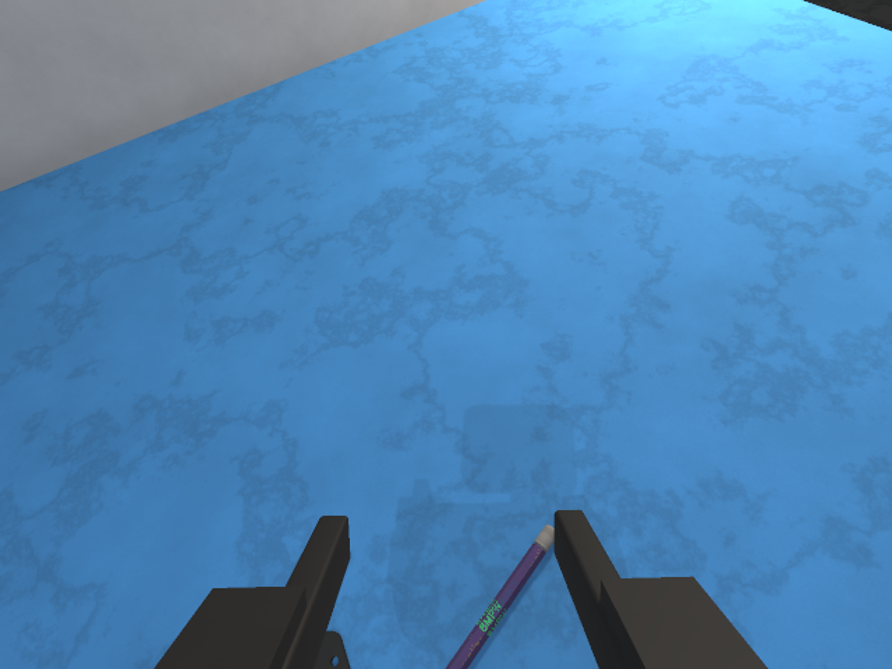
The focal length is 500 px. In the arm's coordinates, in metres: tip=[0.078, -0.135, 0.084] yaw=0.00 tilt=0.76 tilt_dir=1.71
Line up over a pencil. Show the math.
Pencil: pixel (502, 601)
Where the gripper would land if lowered vertically: (489, 601)
Error right in the picture ≈ 0.007 m
Error up in the picture ≈ -0.001 m
Picture right, in the arm's axes = (cos(yaw), sin(yaw)) = (cos(0.00), sin(0.00)) = (1.000, 0.000)
Picture up, in the arm's axes = (-sin(yaw), cos(yaw)) = (0.000, 1.000)
Move = error right × picture right + error up × picture up = 0.007 × (1.000, 0.000) + (-0.001) × (0.000, 1.000) = (0.007, -0.001) m
New position = tip + move = (0.078, -0.135) + (0.007, -0.001) = (0.085, -0.136) m
Length of the move = √(0.007² + (-0.001)²) = 0.007 m
Lined up before the move (within 0.02 m)? 0.007 < 0.02, so yes
